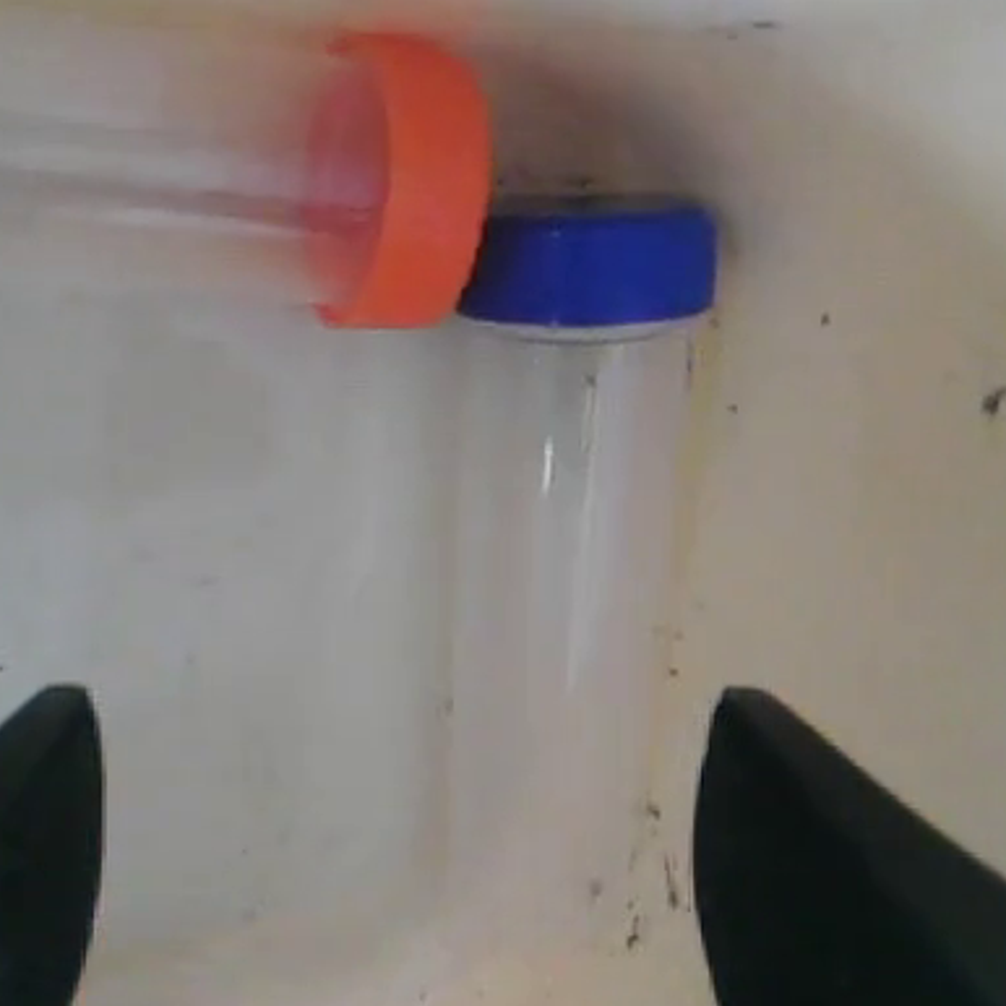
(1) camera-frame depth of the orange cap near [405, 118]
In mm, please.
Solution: The orange cap near [405, 118] sits about 151 millimetres away.
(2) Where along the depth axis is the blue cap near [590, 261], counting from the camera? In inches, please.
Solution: Roughly 6 inches from the viewpoint.
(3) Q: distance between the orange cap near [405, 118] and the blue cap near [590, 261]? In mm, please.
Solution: About 30 millimetres.
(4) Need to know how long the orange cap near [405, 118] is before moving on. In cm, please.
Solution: It comes to about 3 centimetres.
